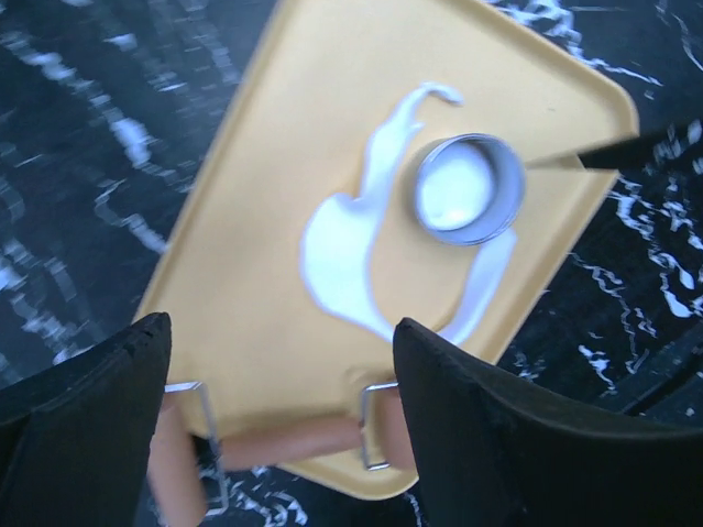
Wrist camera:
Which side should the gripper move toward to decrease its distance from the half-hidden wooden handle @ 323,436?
right

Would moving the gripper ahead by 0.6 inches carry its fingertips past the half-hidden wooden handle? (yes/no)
no

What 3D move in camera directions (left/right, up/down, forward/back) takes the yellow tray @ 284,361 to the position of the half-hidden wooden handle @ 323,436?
right by 1.0 inches; down by 1.8 inches; back by 0.6 inches

